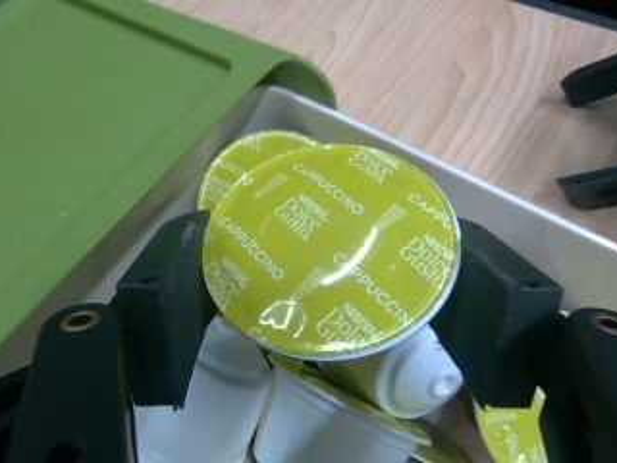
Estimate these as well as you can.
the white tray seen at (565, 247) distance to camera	12.0 cm
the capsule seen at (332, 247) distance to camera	8.8 cm
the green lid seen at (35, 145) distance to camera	11.6 cm
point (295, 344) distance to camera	8.0 cm
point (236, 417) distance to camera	10.8 cm
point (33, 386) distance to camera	5.3 cm
